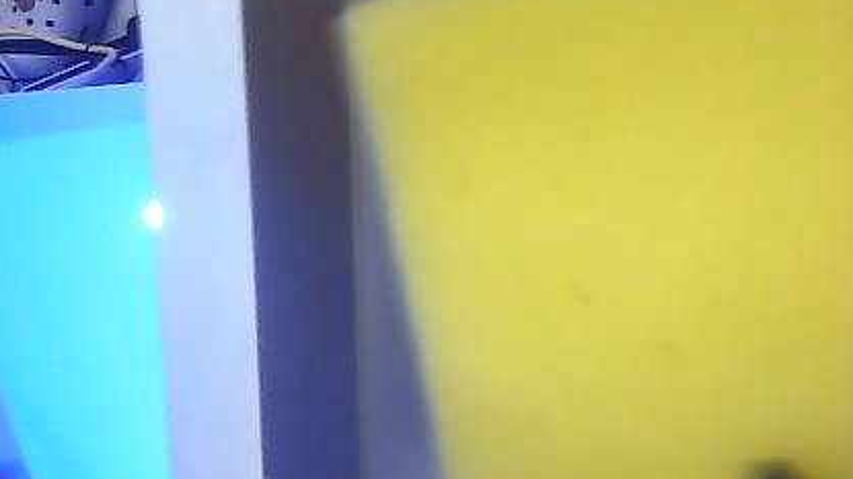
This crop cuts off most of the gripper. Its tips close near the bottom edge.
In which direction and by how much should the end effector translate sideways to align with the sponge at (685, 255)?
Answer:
right 3 cm
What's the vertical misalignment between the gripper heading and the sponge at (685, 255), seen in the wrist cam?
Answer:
up 2 cm
